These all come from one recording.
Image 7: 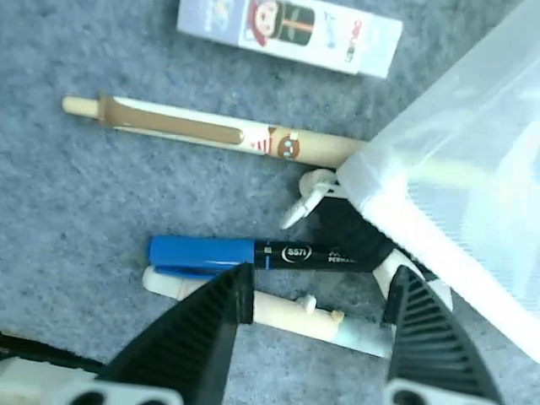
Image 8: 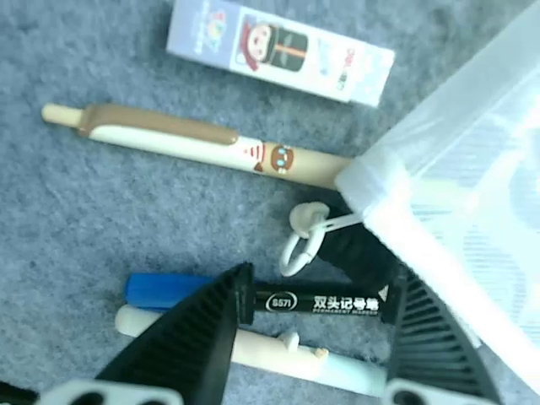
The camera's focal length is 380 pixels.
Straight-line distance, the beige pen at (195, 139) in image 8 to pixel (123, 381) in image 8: 70 millimeters.
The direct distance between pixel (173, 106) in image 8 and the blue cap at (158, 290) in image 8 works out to 63 millimeters.
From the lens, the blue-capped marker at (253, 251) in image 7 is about 143 millimeters away.
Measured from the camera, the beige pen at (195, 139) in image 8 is 119 millimeters away.
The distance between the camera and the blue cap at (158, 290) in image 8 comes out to 134 millimeters.
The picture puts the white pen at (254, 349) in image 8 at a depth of 147 millimeters.
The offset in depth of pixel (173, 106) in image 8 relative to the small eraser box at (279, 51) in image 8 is 20 millimeters.
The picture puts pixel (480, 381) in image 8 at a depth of 78 millimeters.
